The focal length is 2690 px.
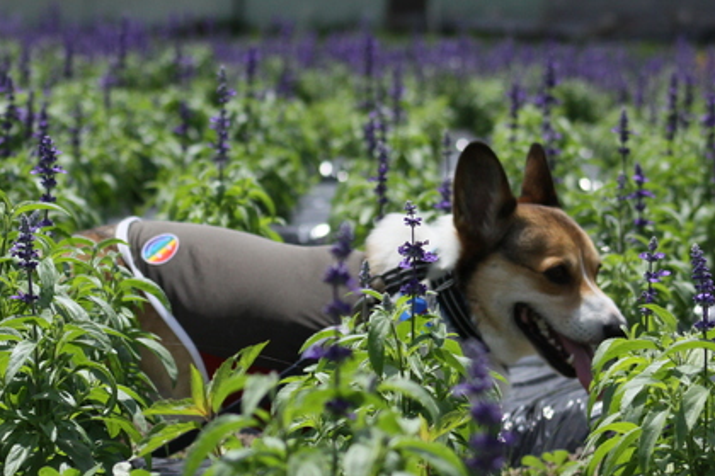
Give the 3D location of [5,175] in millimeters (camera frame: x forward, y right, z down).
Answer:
(11741, -1523, -269)

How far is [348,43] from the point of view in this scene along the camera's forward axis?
28.1 m

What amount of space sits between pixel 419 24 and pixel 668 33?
4951 millimetres

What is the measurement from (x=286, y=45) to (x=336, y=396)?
21741mm

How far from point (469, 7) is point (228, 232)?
45.1 meters

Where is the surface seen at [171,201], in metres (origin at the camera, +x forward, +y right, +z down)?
(12.28, -0.85, -0.17)

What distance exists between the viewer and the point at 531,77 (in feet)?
81.2

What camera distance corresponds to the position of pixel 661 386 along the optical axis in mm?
7059

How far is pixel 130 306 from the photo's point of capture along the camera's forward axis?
8.80m

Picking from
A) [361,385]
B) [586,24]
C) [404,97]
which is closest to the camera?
[361,385]

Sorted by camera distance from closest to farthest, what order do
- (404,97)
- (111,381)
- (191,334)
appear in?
(111,381) < (191,334) < (404,97)

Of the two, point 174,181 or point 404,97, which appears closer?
point 174,181

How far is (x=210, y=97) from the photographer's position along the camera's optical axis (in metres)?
19.8

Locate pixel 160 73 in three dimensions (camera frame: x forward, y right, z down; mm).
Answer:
(23839, -1731, -1447)

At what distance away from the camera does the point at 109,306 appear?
7749 millimetres

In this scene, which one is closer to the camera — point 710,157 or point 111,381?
point 111,381

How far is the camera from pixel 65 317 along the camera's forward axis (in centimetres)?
747

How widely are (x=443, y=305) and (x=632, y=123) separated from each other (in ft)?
20.9

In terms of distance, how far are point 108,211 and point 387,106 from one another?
4.43 m

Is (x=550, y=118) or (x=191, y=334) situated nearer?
(x=191, y=334)

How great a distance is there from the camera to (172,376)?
7.65m

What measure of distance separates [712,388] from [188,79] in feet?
43.5

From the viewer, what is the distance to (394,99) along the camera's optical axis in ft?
53.9
